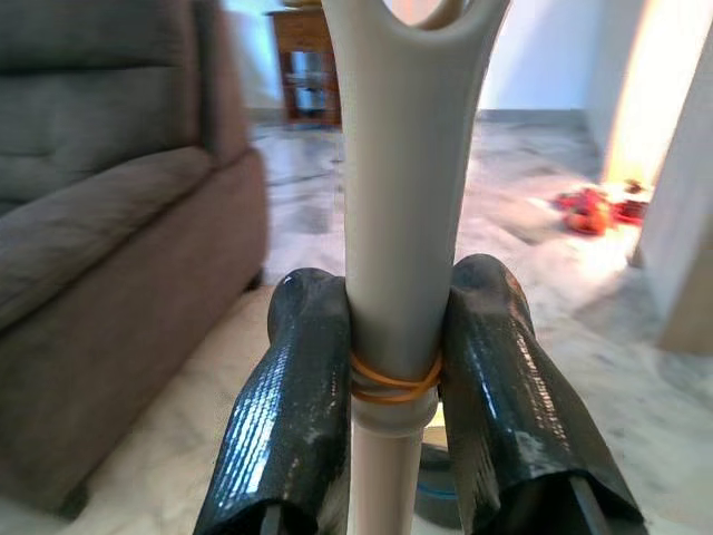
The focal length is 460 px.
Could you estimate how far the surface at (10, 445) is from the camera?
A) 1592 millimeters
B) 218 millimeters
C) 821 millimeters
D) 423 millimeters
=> C
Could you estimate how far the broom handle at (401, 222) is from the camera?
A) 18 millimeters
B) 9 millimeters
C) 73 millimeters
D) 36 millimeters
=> C
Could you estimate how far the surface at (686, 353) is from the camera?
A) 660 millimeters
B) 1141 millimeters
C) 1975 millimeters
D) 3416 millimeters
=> B
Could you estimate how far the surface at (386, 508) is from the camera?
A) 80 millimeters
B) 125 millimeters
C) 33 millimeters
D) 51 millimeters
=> B
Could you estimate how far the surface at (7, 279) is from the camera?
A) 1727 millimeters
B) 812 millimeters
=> B
